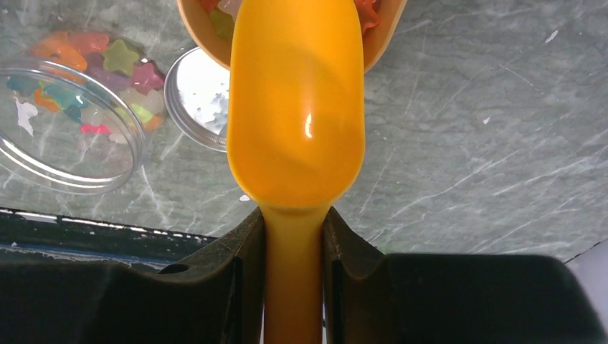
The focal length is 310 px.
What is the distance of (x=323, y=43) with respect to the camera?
10.9cm

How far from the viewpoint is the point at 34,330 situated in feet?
0.098

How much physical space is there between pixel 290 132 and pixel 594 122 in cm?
27.3

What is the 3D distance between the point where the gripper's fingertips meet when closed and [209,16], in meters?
0.112

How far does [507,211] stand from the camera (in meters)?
0.326

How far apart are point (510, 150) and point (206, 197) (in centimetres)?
27.5

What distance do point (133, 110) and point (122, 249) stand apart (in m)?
0.202

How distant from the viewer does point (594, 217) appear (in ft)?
1.113

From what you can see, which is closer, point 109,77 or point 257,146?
point 257,146

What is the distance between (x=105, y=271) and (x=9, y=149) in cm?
30.7

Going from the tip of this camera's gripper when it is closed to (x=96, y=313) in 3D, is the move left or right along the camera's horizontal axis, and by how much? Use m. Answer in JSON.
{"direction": "left", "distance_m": 0.016}

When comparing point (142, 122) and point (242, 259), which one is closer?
point (242, 259)

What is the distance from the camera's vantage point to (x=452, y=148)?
0.860 feet

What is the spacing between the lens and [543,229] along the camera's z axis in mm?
352

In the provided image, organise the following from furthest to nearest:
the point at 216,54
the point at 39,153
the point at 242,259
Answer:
the point at 39,153 > the point at 216,54 > the point at 242,259

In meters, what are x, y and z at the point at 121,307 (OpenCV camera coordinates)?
(-0.022, 0.016, 0.035)

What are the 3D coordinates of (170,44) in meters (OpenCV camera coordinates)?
(-0.087, -0.079, 0.194)

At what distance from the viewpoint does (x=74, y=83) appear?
0.205m

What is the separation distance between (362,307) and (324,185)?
0.067 m

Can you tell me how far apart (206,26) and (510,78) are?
0.669 ft

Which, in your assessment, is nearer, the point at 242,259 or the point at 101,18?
the point at 242,259

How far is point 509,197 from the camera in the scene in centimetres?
31.0

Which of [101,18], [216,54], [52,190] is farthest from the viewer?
[52,190]

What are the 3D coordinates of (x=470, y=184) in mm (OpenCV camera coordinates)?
(153, 13, 294)

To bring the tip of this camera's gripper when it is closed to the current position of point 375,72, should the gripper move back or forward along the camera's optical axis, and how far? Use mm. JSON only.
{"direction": "forward", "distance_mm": 62}

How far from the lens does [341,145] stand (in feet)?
0.373

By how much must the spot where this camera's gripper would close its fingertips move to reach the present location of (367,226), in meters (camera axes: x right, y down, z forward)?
(0.068, 0.042, 0.186)
